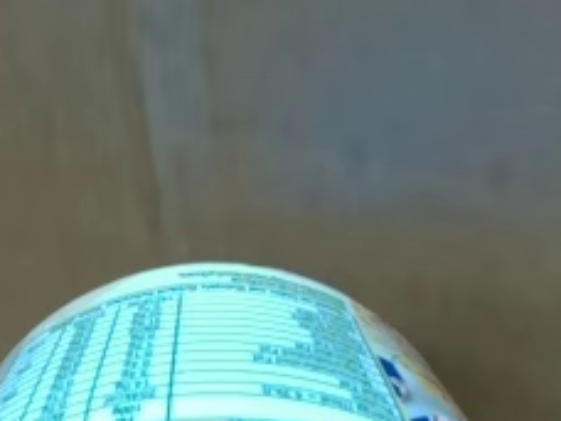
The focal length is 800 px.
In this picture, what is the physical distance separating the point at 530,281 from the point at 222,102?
72 mm

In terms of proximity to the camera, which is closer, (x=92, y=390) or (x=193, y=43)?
(x=92, y=390)

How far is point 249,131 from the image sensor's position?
0.542 feet

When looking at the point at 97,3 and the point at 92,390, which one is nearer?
the point at 92,390

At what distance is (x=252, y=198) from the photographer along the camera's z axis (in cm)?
17.3

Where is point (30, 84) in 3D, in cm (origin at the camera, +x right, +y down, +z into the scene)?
(-5.6, -2.8, 17.6)

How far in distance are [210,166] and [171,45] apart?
0.090 feet

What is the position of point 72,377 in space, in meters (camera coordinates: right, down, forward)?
(-0.021, 0.017, 0.080)

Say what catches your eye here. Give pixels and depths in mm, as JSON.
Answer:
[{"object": "can", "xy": [193, 412], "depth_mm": 71}]

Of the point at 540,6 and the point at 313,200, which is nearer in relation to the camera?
the point at 540,6

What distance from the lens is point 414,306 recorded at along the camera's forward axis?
0.575 ft

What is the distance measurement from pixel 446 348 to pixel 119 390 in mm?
116

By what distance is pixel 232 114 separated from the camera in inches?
6.47

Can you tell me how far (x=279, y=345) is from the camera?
0.08 m

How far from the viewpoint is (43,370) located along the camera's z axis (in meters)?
0.09

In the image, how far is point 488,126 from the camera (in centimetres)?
14.9

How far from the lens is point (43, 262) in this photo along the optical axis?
20.5cm
